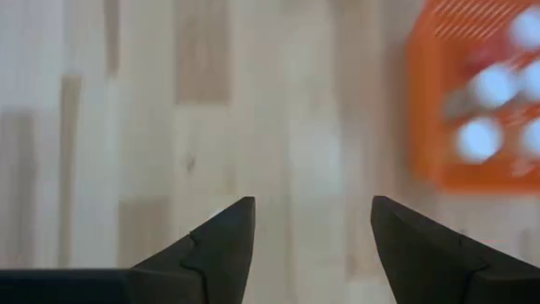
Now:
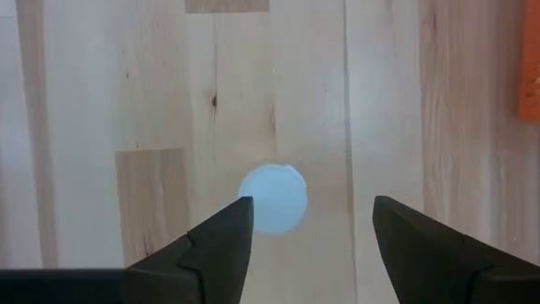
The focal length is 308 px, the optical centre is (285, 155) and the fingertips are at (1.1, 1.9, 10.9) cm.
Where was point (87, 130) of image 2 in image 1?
[98, 185]
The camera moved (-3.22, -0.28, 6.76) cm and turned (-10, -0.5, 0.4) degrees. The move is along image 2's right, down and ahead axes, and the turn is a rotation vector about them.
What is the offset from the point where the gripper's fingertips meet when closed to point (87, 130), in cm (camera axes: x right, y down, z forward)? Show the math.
In image 1: (98, 185)
Lens distortion: small
Corrected for the turn = (98, 185) rotated by (10, 0.5, -0.4) degrees = (102, 132)
Disparity in x = 102 - 87 = 15 px
Pixels from centre = 102 - 285 = -183 px
Depth = (focal length * move right - pixels from centre * move ahead) / disparity = (308 * (-3.22) - (-183) * 6.76) / 15 = (-991.76 - (-1237.08)) / 15 = 245.32 / 15 = 16.4 cm
Right of the camera ~ -10.7 cm
Down from the camera ~ -1.4 cm
Offset = (right, down, depth) - fingertips = (-10.7, -1.4, 16.4) - (1.1, 1.9, 10.9) = (-11.8, -3.3, 5.5) cm
Would the fingertips close on that exact spot? no
